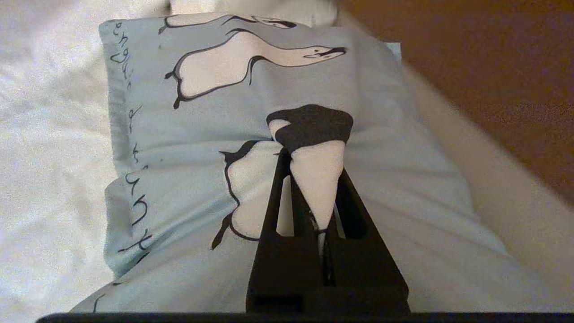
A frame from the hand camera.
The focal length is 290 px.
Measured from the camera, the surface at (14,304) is 468 millimeters away.
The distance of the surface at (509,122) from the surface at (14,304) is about 809 millimeters.
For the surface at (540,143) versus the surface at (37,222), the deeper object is the surface at (37,222).
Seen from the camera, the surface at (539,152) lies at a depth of 358 millimeters.
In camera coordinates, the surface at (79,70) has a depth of 697 millimeters.
